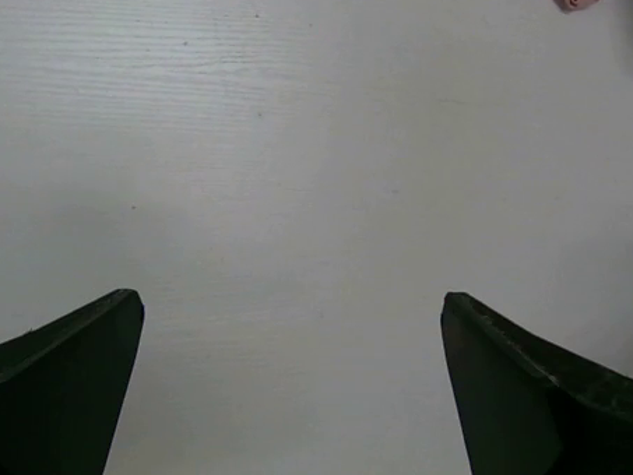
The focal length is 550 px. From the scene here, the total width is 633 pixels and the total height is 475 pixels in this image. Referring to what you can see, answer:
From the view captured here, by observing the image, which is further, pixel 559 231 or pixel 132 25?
pixel 559 231

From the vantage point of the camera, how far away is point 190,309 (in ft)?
1.360

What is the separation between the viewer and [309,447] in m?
0.464

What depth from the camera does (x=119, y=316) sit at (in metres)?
0.136

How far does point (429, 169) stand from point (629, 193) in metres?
0.246

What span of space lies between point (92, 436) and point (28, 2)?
13.30 inches

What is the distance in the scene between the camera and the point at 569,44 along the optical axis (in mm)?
522

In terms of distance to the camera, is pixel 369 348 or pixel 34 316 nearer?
pixel 34 316

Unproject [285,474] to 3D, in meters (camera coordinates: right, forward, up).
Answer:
(-0.026, 0.459, -0.200)

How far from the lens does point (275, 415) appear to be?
450mm

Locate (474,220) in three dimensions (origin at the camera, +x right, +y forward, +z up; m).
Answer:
(0.144, 0.503, 0.016)

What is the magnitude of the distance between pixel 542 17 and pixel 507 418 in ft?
1.645

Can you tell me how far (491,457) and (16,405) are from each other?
0.293ft

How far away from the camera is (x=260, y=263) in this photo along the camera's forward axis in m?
0.431

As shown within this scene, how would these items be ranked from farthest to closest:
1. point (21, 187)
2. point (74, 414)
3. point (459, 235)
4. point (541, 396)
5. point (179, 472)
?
point (459, 235)
point (179, 472)
point (21, 187)
point (74, 414)
point (541, 396)

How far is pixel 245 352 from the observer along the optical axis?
0.434 metres

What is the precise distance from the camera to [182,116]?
39.8cm

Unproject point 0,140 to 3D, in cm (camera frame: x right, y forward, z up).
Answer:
(-20.9, 35.7, 6.4)

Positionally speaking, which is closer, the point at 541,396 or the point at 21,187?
the point at 541,396

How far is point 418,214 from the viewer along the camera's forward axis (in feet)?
1.574

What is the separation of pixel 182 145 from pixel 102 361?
11.62 inches

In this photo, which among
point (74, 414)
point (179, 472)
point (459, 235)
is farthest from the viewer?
point (459, 235)

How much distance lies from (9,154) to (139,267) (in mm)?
114
